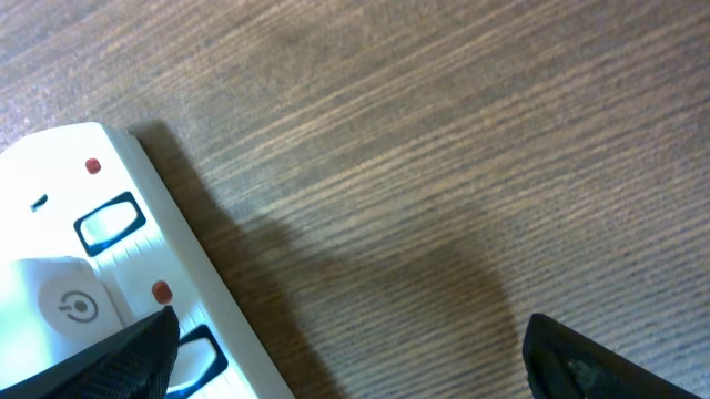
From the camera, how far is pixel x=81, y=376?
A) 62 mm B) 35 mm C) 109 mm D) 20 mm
A
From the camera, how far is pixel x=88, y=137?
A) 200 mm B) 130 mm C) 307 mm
B
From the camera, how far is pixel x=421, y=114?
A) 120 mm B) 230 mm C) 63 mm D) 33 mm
A
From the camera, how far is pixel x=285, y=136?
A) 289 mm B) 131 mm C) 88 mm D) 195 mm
B
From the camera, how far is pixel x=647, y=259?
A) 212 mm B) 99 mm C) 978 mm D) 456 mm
B
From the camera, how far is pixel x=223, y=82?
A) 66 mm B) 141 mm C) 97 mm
B
